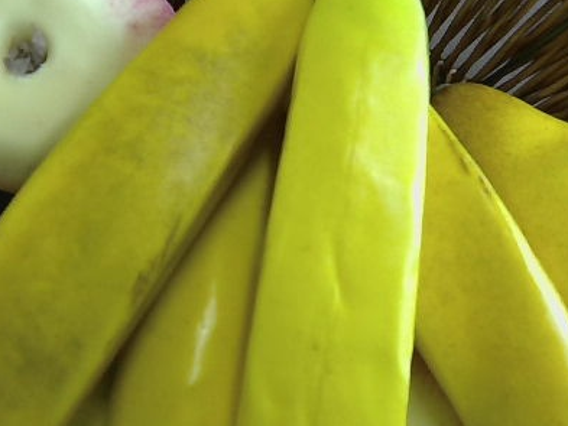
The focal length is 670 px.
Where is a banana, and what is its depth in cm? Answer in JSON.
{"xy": [226, 38], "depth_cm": 16.3}
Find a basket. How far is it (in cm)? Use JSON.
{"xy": [518, 28], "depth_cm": 23.4}
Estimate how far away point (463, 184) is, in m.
0.170
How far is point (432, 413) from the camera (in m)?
0.180
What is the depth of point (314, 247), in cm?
13.8
